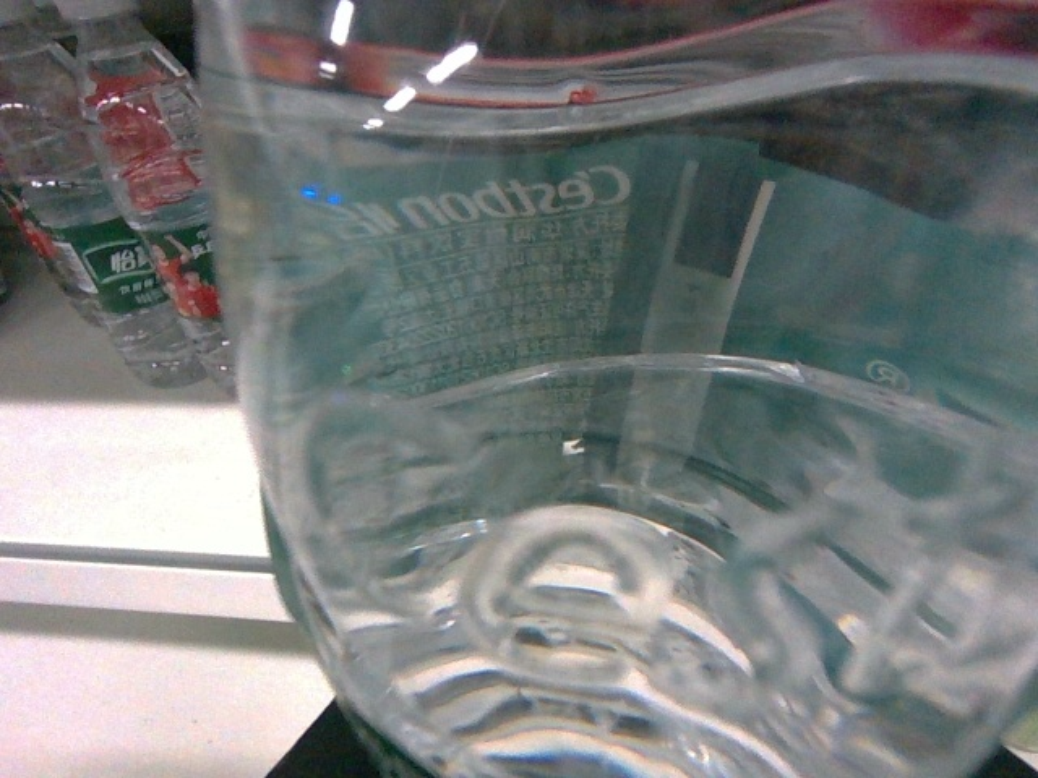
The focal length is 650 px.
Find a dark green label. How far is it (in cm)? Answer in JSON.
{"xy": [106, 255], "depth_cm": 35.5}
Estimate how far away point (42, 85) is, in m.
0.314
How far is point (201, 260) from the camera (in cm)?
33.5
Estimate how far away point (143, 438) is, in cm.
38.4
